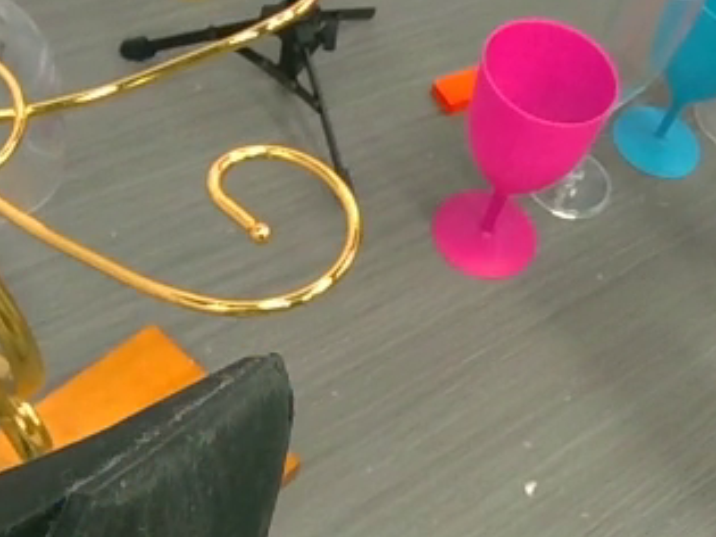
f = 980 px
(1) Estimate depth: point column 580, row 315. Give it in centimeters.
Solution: 66.5 cm
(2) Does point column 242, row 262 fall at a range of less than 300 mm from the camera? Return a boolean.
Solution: false
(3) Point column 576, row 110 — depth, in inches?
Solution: 23.2 in
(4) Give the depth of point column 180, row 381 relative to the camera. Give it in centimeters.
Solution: 58.3 cm
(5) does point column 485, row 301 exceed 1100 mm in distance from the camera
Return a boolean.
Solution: false
